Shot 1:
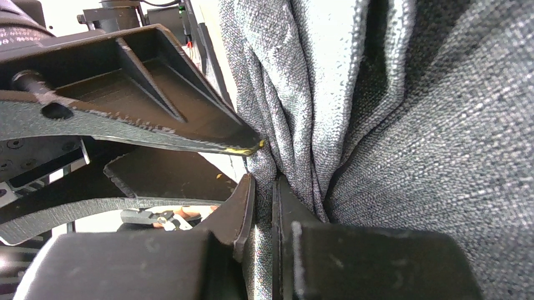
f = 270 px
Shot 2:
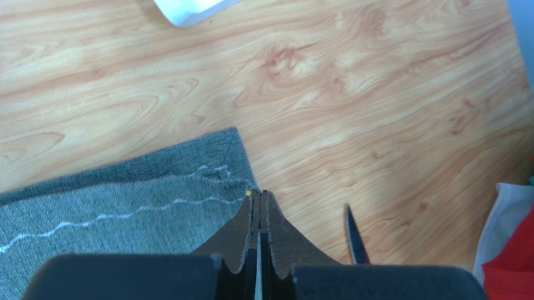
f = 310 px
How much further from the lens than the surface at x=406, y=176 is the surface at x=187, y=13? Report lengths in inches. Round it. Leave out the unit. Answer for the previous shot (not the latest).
13

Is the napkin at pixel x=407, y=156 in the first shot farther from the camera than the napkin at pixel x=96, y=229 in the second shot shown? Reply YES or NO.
NO.

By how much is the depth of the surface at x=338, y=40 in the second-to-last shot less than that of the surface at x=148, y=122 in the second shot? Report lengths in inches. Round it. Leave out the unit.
5

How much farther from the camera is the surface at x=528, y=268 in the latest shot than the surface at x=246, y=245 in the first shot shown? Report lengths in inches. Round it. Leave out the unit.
9

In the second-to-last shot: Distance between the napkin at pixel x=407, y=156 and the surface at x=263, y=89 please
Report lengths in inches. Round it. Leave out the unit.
3

